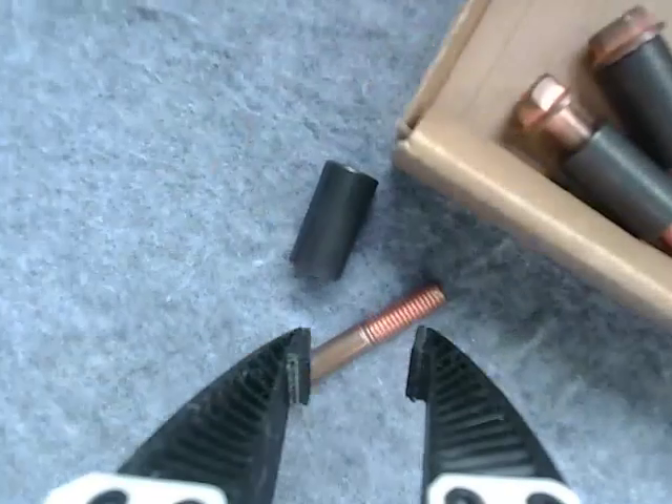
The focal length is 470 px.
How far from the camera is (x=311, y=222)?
0.477 feet

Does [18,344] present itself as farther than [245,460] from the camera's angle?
Yes

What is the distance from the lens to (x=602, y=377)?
156mm

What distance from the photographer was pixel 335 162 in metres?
0.144

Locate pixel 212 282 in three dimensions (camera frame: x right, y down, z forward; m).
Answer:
(-0.047, 0.011, 0.164)

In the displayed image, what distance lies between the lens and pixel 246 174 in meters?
0.160

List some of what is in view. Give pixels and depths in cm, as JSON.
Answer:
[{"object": "cardboard box", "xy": [494, 182], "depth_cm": 10.1}, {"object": "bare black sleeve", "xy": [334, 219], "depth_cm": 14.3}, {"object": "loose copper bolt", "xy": [377, 329], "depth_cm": 15.3}]

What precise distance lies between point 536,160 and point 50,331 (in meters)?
0.176

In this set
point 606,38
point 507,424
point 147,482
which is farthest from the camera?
point 606,38

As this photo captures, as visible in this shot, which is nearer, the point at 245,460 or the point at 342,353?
the point at 245,460

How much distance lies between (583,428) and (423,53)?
134 millimetres

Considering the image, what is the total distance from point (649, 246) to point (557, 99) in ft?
0.163

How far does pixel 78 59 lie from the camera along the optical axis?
0.529ft

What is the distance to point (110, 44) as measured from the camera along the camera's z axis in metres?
0.160

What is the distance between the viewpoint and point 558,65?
0.147 metres

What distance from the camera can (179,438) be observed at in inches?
3.32

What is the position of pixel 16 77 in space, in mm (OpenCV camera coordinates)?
(-115, -61, 163)
